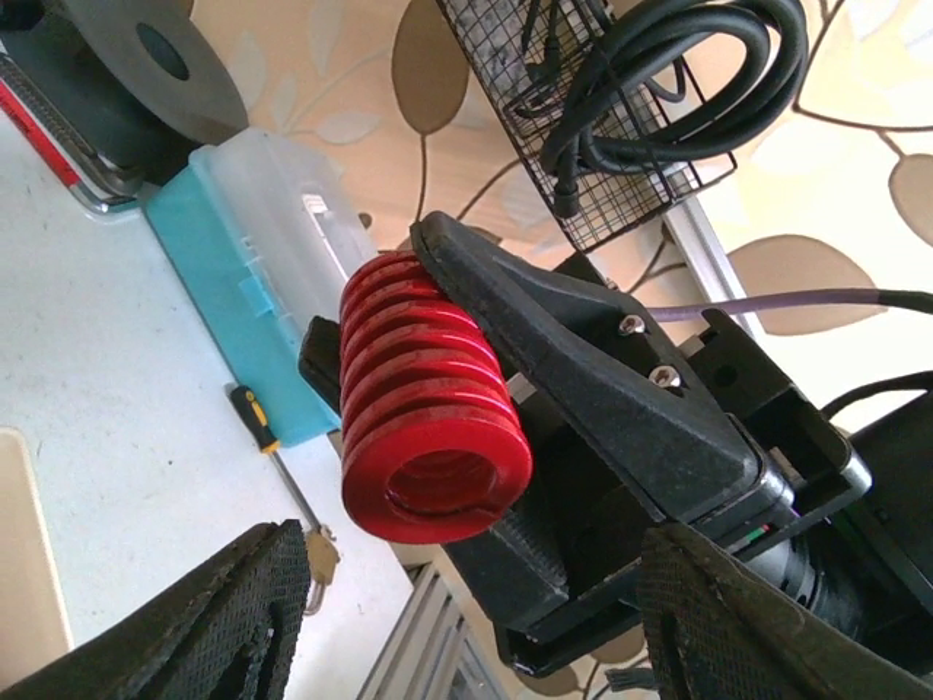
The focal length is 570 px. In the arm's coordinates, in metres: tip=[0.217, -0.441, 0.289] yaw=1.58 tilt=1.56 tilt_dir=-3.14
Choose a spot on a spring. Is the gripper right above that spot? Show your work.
Spring: at (424, 423)
Going straight down, the gripper lands at: (479, 556)
Error right in the image ≈ -0.028 m
Error up in the image ≈ -0.003 m
Image right, in the arm's axes = (cos(yaw), sin(yaw)) = (cos(1.58), sin(1.58)) = (-0.009, 1.000)
Image up, in the arm's axes = (-sin(yaw), cos(yaw)) = (-1.000, -0.009)
Move = error right × image right + error up × image up = -0.028 × (-0.009, 1.000) + (-0.003) × (-1.000, -0.009) = (0.003, -0.028) m
New position = tip + move = (0.217, -0.441) + (0.003, -0.028) = (0.220, -0.469) m
Distance to move = √(0.003² + (-0.028)²) = 0.028 m
Lined up (within 0.02 m)? 0.028 ≥ 0.02, so no
